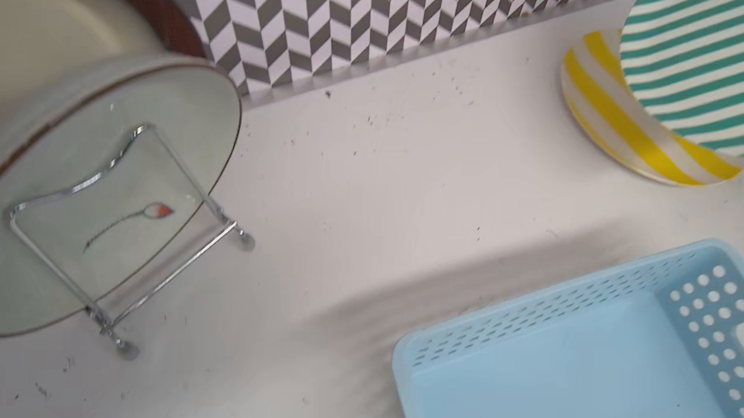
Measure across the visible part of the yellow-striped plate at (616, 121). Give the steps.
True span: about 22.8 cm
Opposite edges: (571, 48), (698, 185)
Span in pixels = sqrt((698 - 571)^2 + (185 - 48)^2) = 187 px
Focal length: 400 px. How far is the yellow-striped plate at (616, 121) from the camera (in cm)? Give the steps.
Depth = focal length * true span / span in pixels = 400 * 22.8 / 187 = 48.8 cm
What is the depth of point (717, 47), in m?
0.367
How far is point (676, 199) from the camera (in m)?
0.457
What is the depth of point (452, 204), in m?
0.416
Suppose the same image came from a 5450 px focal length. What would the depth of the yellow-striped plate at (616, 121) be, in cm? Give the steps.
Depth = focal length * true span / span in pixels = 5450 * 22.8 / 187 = 664.5 cm
